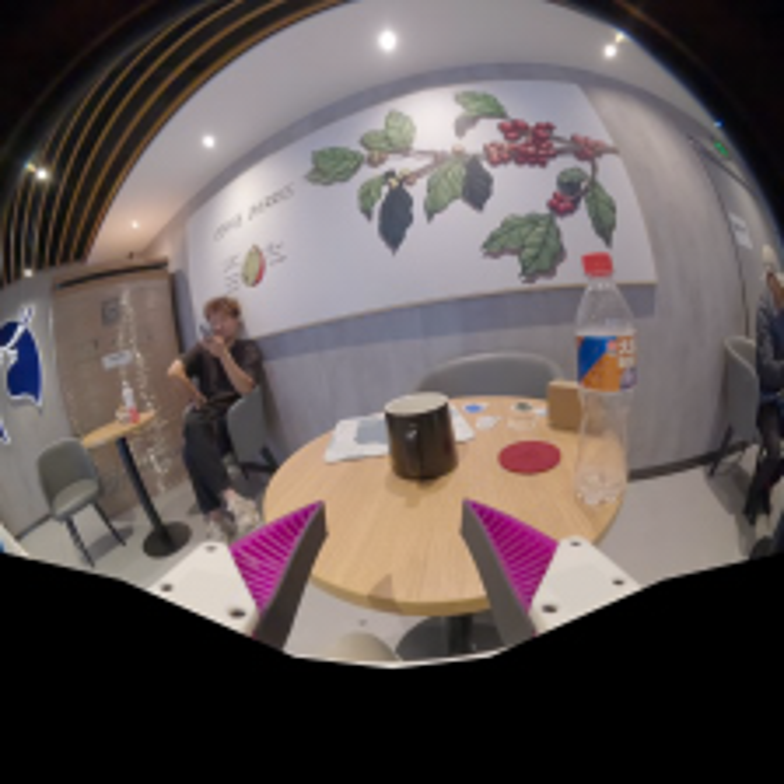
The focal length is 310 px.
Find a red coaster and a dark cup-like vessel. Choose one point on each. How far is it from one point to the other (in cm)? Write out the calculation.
Red coaster: pixel (530, 456), depth ≈ 40.2 cm
Dark cup-like vessel: pixel (418, 439), depth ≈ 39.3 cm
Offset across the image ≈ 16.8 cm
Depth offset = 40.2 − 39.3 = 0.9 cm
Straight-line distance = √(offset across the image² + depth offset²) = √(16.8² + 0.9²) = 16.8 cm
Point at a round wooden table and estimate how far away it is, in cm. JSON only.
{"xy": [351, 533], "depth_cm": 31.8}
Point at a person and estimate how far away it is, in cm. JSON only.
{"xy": [225, 379], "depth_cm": 179.1}
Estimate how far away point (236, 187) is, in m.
1.509
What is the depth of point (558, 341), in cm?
126.1
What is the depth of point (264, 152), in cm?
136.2
